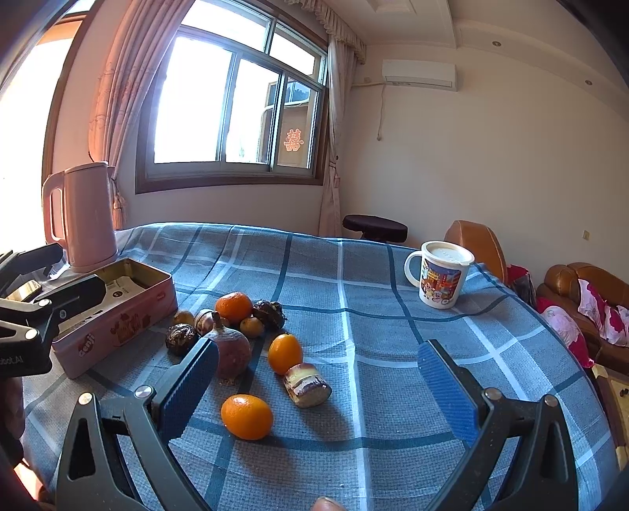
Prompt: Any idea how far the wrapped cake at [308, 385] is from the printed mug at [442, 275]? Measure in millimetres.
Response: roughly 285 millimetres

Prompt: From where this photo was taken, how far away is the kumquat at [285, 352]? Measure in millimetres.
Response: roughly 215 millimetres

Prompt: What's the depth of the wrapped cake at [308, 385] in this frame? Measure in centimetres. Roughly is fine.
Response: roughly 18 centimetres

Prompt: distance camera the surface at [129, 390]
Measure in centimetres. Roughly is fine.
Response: roughly 16 centimetres

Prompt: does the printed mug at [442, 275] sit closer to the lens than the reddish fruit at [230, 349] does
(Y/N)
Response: N

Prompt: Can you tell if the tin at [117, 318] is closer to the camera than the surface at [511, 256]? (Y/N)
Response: Y

